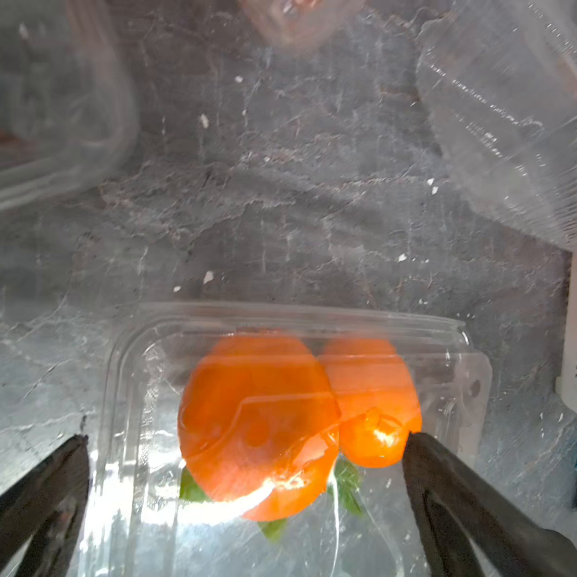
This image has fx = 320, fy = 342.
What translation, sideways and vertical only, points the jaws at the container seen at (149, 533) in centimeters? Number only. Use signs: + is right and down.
-5.1, 9.6
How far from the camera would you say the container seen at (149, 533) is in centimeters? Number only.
16.4
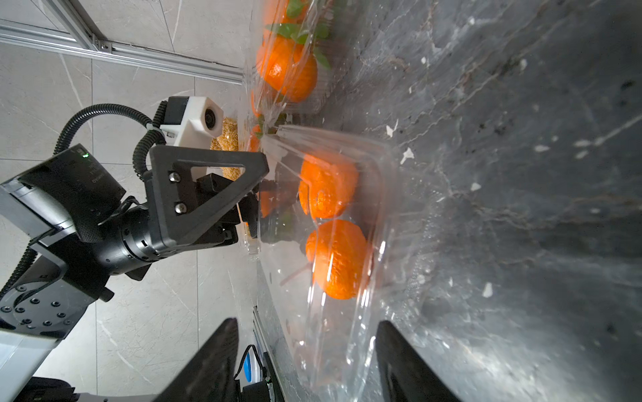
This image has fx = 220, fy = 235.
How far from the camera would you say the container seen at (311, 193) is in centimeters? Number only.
17.5
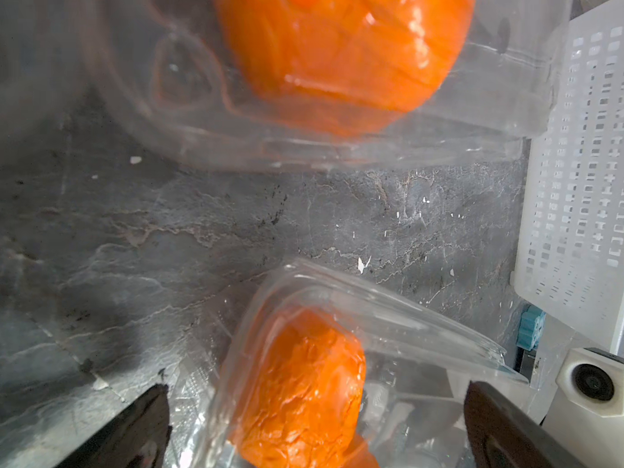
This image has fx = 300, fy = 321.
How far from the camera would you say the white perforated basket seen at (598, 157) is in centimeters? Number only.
27.9
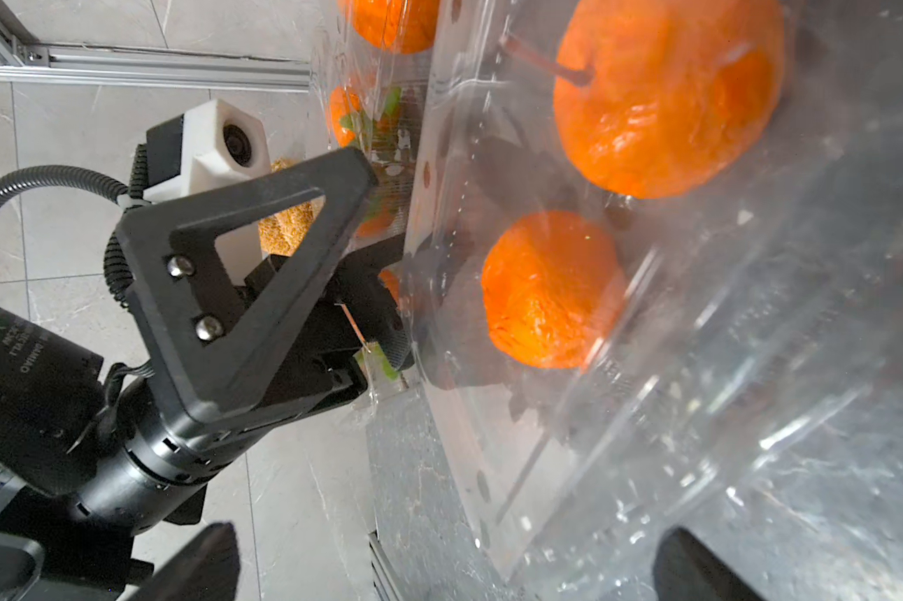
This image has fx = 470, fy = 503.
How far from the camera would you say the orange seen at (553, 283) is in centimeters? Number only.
16.7
